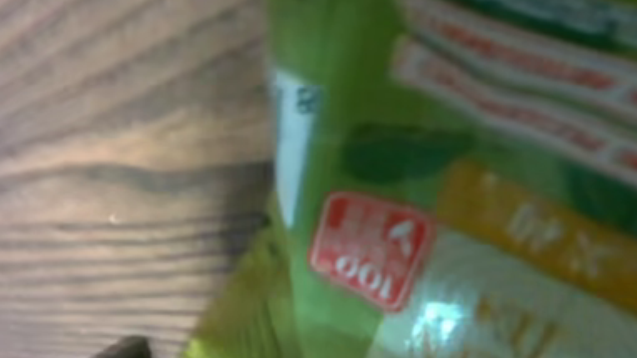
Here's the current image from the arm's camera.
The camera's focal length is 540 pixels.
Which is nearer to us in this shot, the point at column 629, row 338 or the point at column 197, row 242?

the point at column 629, row 338

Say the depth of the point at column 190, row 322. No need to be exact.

138 mm

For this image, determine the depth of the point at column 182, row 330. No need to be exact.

140 mm

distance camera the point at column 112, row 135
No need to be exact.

117 mm

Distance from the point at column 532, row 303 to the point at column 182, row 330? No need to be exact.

102 mm

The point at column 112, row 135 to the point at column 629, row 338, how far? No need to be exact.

102 mm

